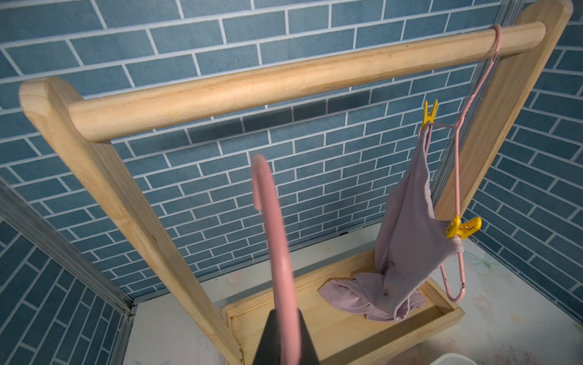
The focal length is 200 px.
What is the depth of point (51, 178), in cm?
42.4
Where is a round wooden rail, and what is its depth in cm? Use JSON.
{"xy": [116, 116], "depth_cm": 15.4}
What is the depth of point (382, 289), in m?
0.512
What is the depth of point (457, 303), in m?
0.552
